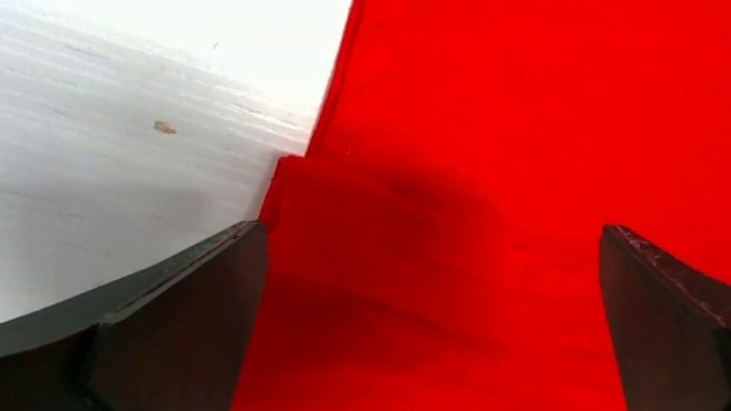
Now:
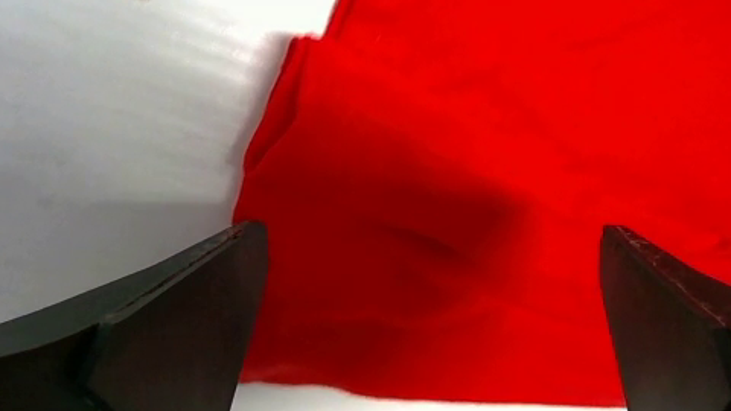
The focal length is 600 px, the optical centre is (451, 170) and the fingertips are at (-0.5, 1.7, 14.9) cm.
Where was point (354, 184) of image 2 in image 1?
[334, 265]
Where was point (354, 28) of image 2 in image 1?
[330, 146]
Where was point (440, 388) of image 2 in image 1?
out of view
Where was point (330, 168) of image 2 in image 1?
[314, 253]
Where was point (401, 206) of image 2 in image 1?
[375, 282]
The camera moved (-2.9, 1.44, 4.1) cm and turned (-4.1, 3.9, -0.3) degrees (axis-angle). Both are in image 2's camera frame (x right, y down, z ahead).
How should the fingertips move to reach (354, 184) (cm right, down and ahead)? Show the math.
In image 1: (334, 265)
Lens distortion: small
Without the rotation = (334, 265) rotated by (4.1, -3.9, 0.3) degrees = (292, 222)
Parallax in x = 292 - 354 = -62 px
Pixels from centre = 292 - 451 = -159 px
Depth = (focal length * move right - pixels from centre * move ahead) / parallax = (600 * (-2.9) - (-159) * 4.1) / (-62) = (-1740 - (-651.9)) / (-62) = -1088.1 / (-62) = 17.5 cm
Right of the camera = (x - centre x) * depth / focal length = (354 - 451) * 17.5 / 600 = -2.8 cm
Down from the camera = (y - centre y) * depth / focal length = (184 - 170) * 17.5 / 600 = 0.4 cm
Offset = (right, down, depth) - fingertips = (-2.8, 0.4, 17.5) - (-0.5, 1.7, 14.9) = (-2.3, -1.3, 2.6) cm
Is that point where the fingertips would close? no
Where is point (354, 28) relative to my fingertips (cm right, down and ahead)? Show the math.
In image 1: (330, 146)
Lens distortion: small
Without the rotation = (330, 146) rotated by (4.1, -3.9, 0.3) degrees = (286, 101)
Parallax in y = 101 - 28 = 73 px
Pixels from centre = 101 - 170 = -69 px
Depth = (focal length * move down - pixels from centre * move ahead) / parallax = (600 * 1.44 - (-69) * 4.1) / 73 = (864 - (-282.9)) / 73 = 1146.9 / 73 = 15.7 cm
Right of the camera = (x - centre x) * depth / focal length = (354 - 451) * 15.7 / 600 = -2.5 cm
Down from the camera = (y - centre y) * depth / focal length = (28 - 170) * 15.7 / 600 = -3.7 cm
Offset = (right, down, depth) - fingertips = (-2.5, -3.7, 15.7) - (-0.5, 1.7, 14.9) = (-2.0, -5.4, 0.8) cm
Is that point where the fingertips would close? no
